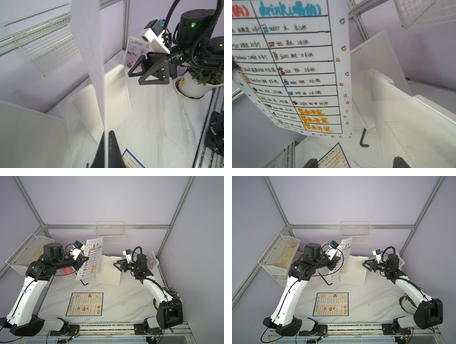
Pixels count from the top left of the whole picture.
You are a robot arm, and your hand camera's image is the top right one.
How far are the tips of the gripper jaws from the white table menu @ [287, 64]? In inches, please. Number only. 5.7
